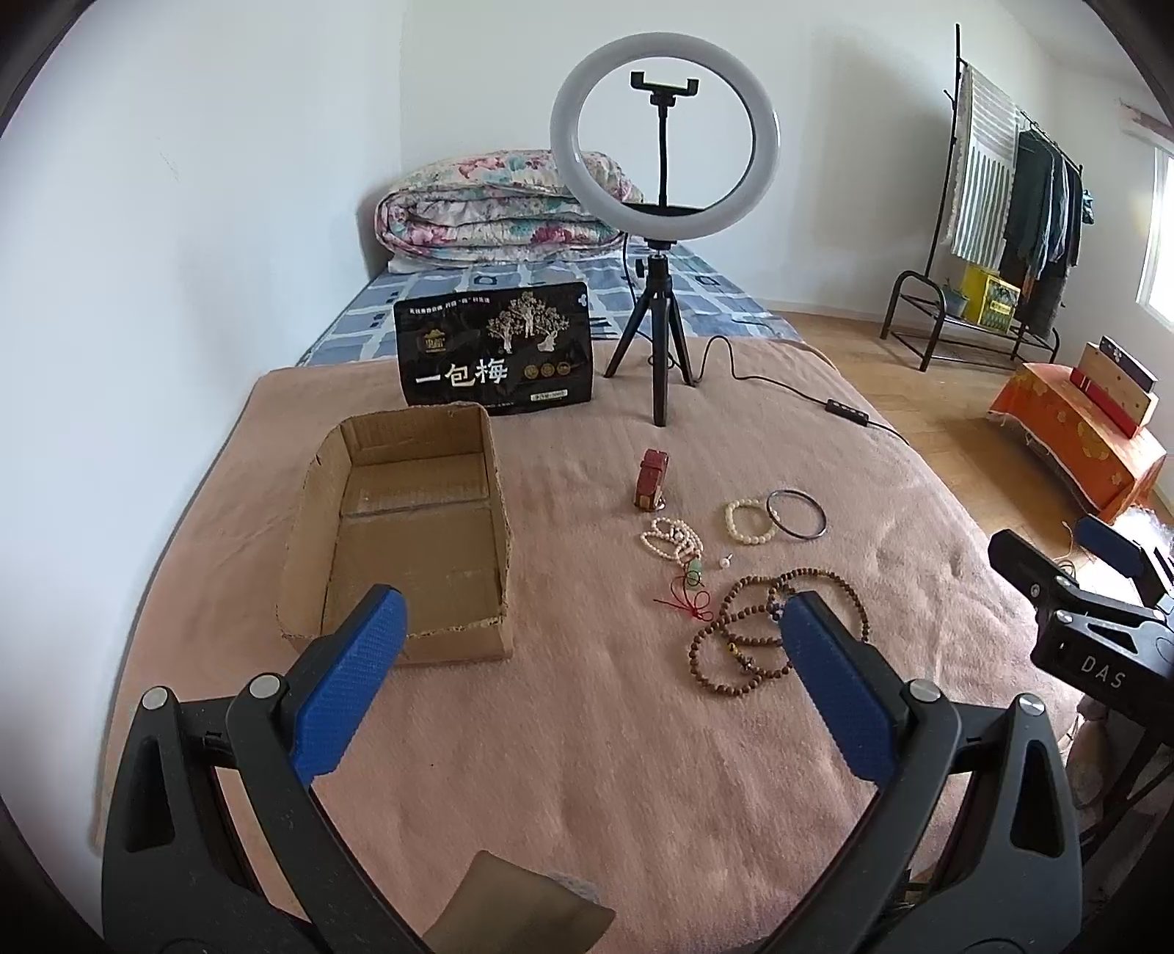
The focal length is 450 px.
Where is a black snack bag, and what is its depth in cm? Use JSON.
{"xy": [503, 349], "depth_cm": 53.0}
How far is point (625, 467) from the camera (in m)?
0.485
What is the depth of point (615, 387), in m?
0.622
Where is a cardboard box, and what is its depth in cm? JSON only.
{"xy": [401, 492], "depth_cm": 43.3}
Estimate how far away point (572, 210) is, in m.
1.106
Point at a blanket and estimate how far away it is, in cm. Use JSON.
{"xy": [495, 207], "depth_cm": 107.4}
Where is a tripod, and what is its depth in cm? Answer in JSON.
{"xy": [658, 299], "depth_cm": 52.0}
